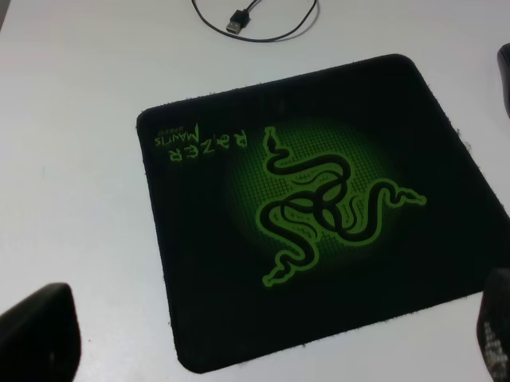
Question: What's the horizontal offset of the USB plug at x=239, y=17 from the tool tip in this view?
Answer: Left 2.2 centimeters.

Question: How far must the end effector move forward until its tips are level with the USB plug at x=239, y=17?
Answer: Approx. 44.5 centimeters.

